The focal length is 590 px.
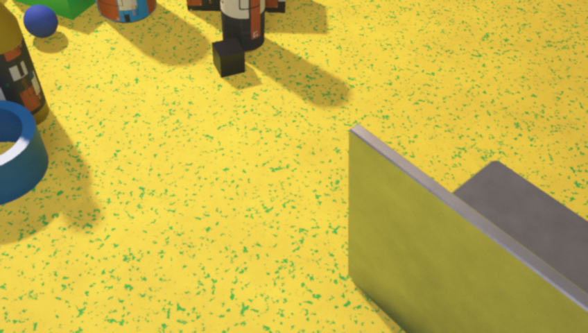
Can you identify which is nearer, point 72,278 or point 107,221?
point 72,278

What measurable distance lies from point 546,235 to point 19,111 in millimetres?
518

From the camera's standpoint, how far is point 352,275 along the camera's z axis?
50.0 cm

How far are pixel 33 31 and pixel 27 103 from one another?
0.494 ft

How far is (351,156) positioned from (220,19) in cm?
46.6

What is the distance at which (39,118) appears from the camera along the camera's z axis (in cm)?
62.7

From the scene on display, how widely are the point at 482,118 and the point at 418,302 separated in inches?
12.26

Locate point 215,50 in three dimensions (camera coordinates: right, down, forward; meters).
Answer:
(-0.091, -0.135, 0.681)

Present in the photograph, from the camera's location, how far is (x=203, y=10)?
2.578 ft

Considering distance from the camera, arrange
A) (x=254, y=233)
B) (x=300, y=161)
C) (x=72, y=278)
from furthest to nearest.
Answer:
(x=300, y=161) > (x=254, y=233) > (x=72, y=278)

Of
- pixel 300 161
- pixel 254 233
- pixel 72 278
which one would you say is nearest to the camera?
pixel 72 278

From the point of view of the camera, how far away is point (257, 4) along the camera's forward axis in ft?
2.241

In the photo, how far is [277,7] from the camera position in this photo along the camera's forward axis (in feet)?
2.576

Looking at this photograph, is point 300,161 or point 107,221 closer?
point 107,221

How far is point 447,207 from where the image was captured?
317 millimetres

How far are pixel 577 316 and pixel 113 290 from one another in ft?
1.192

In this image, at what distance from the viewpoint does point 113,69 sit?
2.286 feet

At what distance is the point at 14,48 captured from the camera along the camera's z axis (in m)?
0.561

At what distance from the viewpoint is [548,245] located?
534 millimetres

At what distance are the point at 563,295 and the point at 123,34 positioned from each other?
2.043ft

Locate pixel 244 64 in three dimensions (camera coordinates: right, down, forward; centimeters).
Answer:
(-5.9, -12.1, 69.5)

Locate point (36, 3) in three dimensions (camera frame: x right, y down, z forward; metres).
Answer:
(-0.339, -0.214, 0.771)
